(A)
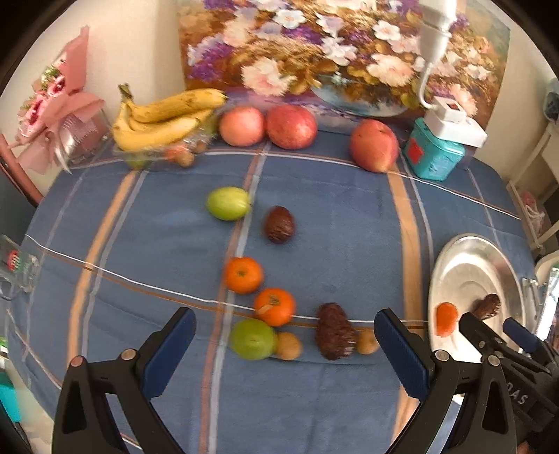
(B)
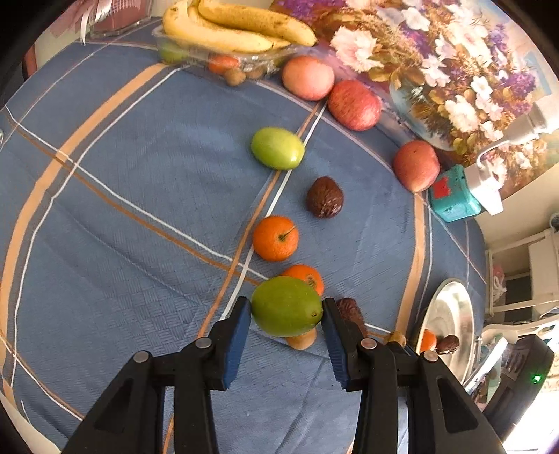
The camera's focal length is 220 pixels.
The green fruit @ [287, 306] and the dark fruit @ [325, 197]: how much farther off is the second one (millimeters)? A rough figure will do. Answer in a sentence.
Relative to the green fruit @ [287, 306], the dark fruit @ [325, 197] is further back by 81 mm.

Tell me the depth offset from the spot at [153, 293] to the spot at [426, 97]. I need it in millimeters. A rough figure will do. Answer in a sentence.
Seen from the camera, the spot at [426, 97] lies further off than the spot at [153, 293] by about 82 mm.

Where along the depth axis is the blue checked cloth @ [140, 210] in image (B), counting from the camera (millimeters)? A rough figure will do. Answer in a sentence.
From where the picture was taken, the blue checked cloth @ [140, 210] in image (B) is about 142 mm away.

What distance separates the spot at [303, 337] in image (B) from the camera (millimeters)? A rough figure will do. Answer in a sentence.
The depth of the spot at [303, 337] in image (B) is 152 mm.

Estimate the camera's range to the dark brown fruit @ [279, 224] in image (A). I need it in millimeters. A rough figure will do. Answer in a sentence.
The distance from the camera to the dark brown fruit @ [279, 224] in image (A) is 217 mm.

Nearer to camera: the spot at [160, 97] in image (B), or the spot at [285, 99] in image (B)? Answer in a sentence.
Between the spot at [160, 97] in image (B) and the spot at [285, 99] in image (B), the lens is nearest to the spot at [160, 97] in image (B).

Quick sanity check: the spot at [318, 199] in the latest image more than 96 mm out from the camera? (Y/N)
Y.

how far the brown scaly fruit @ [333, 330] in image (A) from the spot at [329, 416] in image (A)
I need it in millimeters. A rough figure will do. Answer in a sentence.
The estimated distance from the spot at [329, 416] in image (A) to the brown scaly fruit @ [333, 330] in image (A) is 92 mm.

